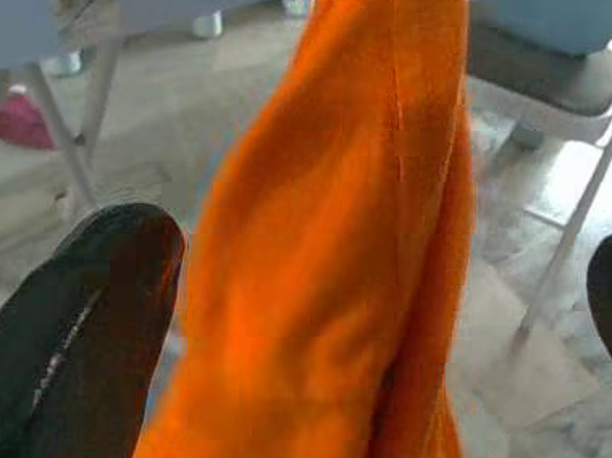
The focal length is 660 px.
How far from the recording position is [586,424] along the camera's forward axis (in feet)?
3.264

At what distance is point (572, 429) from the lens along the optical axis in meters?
0.986

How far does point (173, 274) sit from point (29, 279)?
0.025 m

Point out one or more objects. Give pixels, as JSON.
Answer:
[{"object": "orange cloth", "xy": [343, 258]}]

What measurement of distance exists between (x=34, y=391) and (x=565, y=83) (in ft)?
3.430

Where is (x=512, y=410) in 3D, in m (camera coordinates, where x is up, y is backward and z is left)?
(-0.279, -0.994, -0.318)

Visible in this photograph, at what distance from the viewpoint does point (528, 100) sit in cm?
92.9

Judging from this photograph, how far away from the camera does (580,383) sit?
3.450 feet

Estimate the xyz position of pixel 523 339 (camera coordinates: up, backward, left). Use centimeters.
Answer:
(-18.9, -110.0, -37.2)

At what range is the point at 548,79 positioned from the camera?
982 millimetres

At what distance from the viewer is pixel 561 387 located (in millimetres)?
1040

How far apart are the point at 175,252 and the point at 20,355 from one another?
0.132ft

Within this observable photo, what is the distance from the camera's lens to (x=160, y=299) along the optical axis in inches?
3.73

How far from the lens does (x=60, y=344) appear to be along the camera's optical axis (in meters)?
0.065
